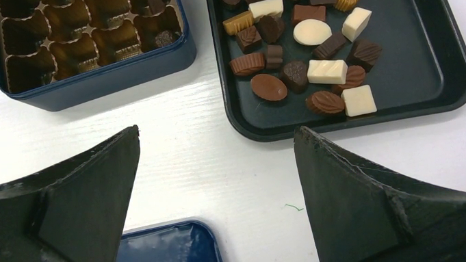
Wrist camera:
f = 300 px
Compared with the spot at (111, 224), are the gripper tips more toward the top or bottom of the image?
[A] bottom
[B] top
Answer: B
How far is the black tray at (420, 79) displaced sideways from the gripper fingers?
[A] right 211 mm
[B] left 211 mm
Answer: A
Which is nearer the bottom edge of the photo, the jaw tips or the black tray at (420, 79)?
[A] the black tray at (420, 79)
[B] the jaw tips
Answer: B
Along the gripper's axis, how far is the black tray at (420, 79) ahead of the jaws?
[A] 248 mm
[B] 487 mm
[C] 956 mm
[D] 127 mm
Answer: D
